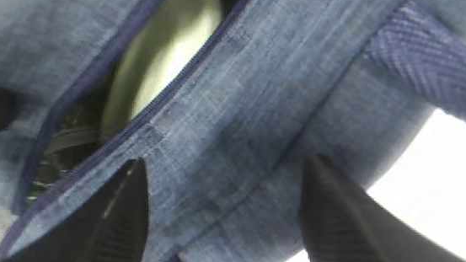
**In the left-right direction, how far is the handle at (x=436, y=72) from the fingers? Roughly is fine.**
6 centimeters to the right

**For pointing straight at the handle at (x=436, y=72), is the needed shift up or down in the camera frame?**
Up

